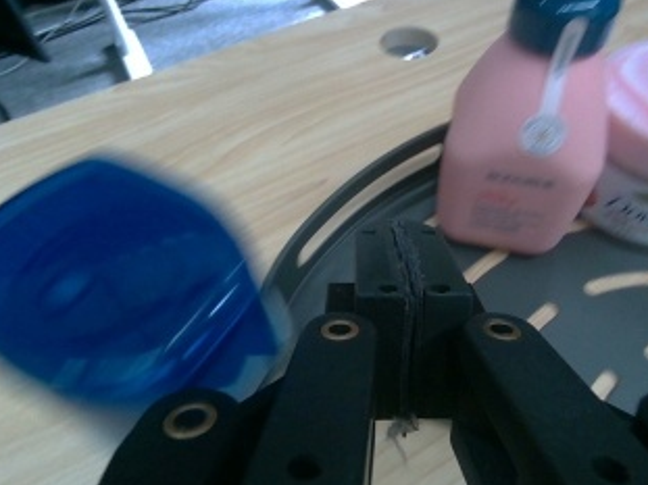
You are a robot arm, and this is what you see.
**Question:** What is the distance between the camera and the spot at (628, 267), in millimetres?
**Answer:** It's roughly 234 mm from the lens.

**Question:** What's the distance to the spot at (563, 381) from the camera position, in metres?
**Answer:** Around 0.061 m.

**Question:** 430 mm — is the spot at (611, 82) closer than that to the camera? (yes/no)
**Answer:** Yes.

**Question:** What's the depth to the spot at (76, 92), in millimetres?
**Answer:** 1472 mm or so.

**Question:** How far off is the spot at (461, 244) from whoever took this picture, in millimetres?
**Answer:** Looks like 255 mm.

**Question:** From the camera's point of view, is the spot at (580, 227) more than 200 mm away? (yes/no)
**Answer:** Yes.

